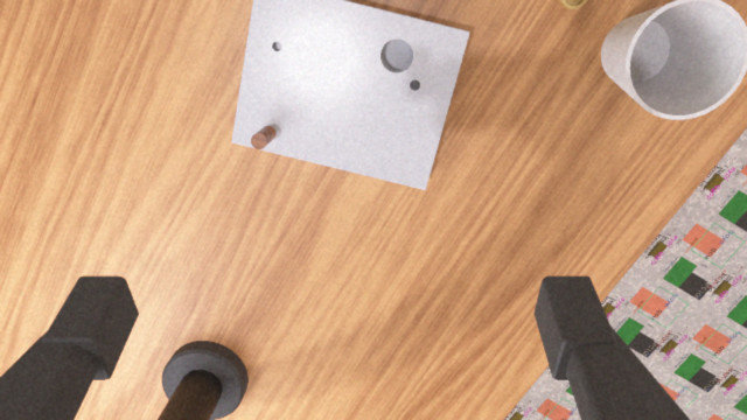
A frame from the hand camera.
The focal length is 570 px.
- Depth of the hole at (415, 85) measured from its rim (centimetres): 1.1 centimeters
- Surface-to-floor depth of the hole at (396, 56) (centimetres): 2.0 centimeters
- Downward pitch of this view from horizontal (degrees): 70°
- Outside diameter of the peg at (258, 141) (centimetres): 1.3 centimeters
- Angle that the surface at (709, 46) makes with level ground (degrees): 82°
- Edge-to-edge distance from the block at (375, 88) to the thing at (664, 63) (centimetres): 11.1 centimeters
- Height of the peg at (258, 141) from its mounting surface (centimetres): 3.4 centimeters
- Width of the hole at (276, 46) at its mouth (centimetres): 0.8 centimeters
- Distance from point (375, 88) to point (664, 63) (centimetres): 24.8 centimeters
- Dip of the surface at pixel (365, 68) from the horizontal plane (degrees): 0°
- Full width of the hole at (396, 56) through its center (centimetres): 2.7 centimeters
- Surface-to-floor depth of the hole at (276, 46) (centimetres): 1.0 centimeters
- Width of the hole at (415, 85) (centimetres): 0.9 centimeters
